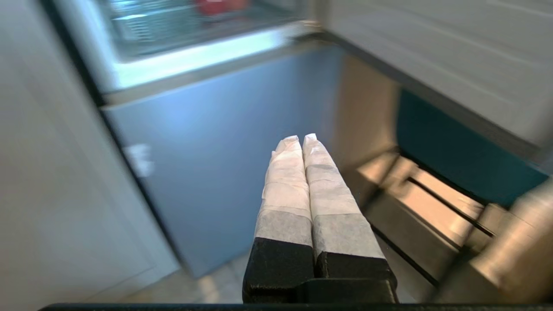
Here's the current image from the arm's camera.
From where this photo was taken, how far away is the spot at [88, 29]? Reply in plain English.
Along the camera's viewing axis, the spot at [88, 29] is 16.2 in out.
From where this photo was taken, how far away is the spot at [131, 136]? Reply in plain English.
Along the camera's viewing axis, the spot at [131, 136] is 21.4 in out.
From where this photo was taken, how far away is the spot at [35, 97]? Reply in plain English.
Along the camera's viewing axis, the spot at [35, 97] is 19.2 in out.
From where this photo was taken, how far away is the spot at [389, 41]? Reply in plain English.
Along the camera's viewing axis, the spot at [389, 41] is 18.5 in out.
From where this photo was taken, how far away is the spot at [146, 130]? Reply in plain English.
Along the camera's viewing axis, the spot at [146, 130] is 21.2 in out.
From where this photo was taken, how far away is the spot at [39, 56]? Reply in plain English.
Along the camera's viewing axis, the spot at [39, 56] is 17.3 in out.
